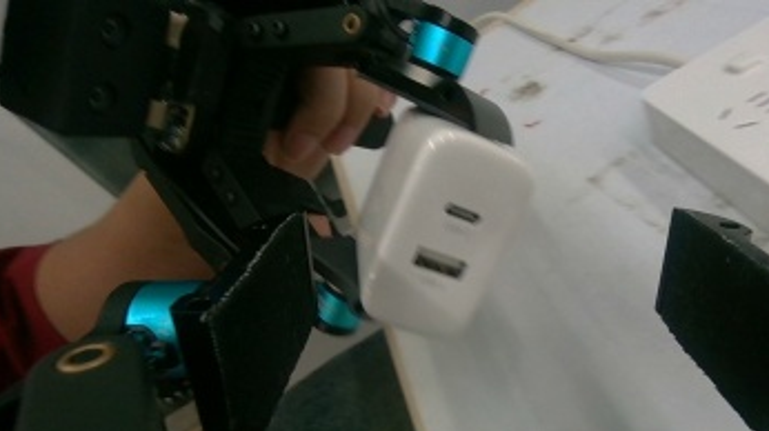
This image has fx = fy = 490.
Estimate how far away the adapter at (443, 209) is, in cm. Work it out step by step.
True size ~ 4.7 cm
Edge pixels: (399, 325), (472, 134)
Apparent size = sqrt((472 - 399)**2 + (325 - 134)**2) = 204 px
Distance from the camera = focal length * true size / apparent size = 490 * 4.7 / 204 = 11.3 cm
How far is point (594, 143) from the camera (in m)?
0.298
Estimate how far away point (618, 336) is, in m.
0.200
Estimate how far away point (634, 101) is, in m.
0.307
